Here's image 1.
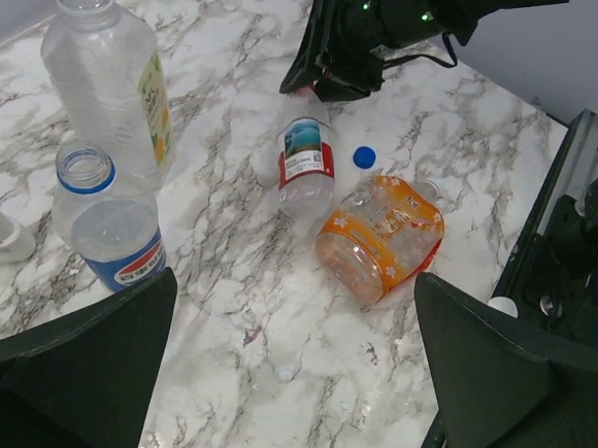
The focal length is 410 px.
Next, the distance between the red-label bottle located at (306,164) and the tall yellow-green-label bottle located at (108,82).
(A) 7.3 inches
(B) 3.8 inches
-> A
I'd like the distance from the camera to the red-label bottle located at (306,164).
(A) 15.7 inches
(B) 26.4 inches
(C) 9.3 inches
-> A
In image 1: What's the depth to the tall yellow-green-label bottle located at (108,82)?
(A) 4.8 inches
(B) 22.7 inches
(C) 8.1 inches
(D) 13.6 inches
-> D
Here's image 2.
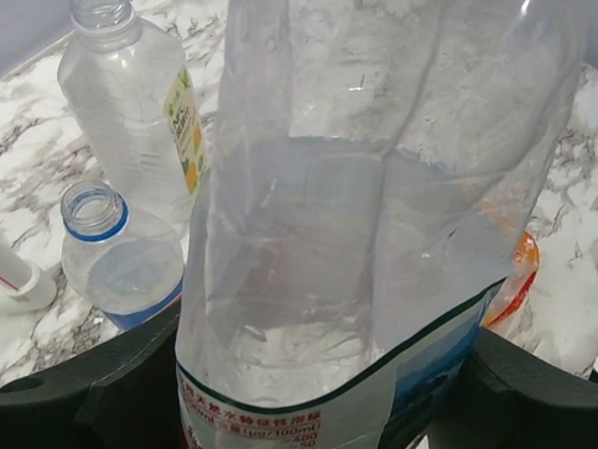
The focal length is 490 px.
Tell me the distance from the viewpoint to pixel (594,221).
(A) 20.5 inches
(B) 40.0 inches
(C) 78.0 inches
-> A
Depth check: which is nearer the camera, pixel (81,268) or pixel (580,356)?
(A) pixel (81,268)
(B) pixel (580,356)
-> A
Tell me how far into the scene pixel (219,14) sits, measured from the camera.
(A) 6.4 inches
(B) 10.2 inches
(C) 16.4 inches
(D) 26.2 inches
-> D
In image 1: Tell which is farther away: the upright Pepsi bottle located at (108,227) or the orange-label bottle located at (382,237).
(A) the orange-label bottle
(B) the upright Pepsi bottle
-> A
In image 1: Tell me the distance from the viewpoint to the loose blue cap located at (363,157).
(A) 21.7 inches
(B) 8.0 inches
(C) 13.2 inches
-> A
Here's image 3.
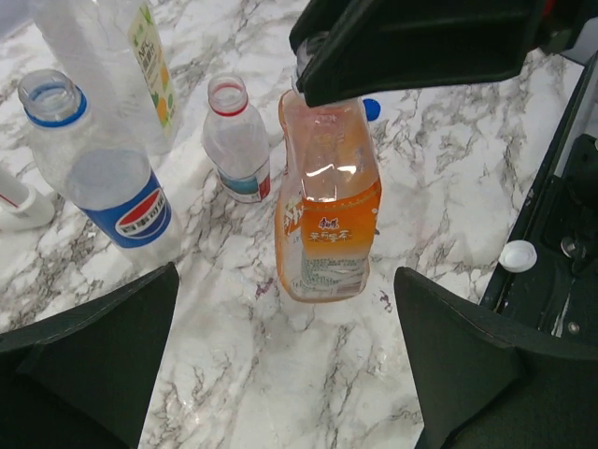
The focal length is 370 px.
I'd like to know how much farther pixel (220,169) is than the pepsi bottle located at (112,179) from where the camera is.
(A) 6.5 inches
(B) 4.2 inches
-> B
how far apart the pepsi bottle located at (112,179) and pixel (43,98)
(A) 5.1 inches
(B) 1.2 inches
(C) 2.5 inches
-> C
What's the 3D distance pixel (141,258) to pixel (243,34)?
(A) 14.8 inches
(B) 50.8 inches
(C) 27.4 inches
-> A
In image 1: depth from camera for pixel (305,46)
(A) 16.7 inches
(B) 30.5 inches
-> A
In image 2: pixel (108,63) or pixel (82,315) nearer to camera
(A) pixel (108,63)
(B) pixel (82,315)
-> A
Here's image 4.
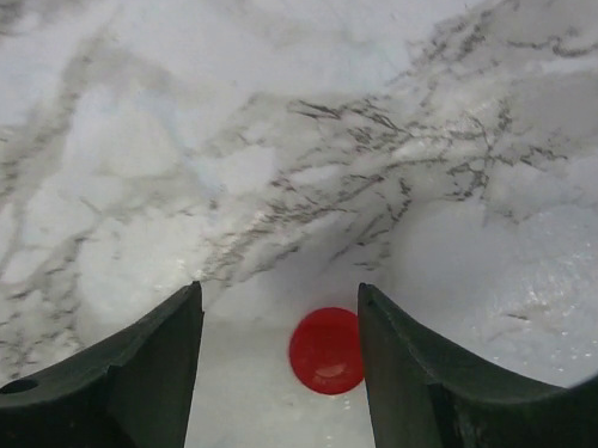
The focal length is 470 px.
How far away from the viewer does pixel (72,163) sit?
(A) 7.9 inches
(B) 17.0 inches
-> A
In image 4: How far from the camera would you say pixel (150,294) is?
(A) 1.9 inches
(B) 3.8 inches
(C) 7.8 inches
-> C
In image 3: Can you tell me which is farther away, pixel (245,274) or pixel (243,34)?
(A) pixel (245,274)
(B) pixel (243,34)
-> B
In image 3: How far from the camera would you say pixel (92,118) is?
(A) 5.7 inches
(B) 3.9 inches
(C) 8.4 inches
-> C
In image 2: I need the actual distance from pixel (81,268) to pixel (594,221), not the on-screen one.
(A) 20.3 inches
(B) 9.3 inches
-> A
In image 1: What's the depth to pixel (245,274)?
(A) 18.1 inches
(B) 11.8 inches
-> A
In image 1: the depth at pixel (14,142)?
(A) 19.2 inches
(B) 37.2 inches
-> A
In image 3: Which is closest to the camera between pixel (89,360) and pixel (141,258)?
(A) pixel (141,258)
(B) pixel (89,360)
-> B
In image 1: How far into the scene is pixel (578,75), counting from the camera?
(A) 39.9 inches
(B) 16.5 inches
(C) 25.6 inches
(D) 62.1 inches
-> C
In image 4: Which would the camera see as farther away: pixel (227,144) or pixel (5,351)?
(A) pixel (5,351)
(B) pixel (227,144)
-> A
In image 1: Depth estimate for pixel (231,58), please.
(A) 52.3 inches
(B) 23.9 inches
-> B
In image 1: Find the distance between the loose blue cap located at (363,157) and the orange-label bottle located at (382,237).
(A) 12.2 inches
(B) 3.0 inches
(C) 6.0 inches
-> C
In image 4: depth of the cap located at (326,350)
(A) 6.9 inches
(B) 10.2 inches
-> A
